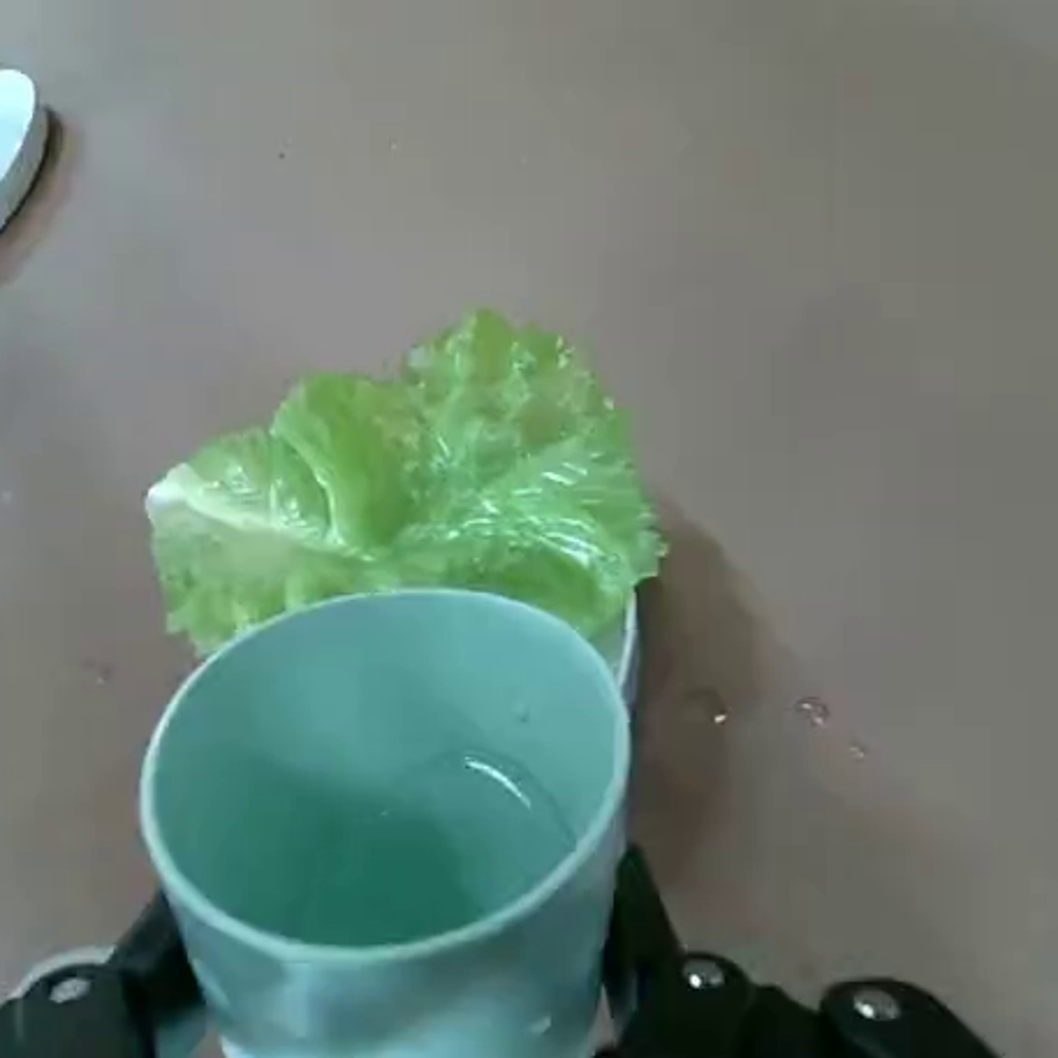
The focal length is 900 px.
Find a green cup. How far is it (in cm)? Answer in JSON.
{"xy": [385, 781], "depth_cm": 15.0}
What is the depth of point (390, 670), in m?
0.140
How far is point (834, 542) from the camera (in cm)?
25.5
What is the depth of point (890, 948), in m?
0.211
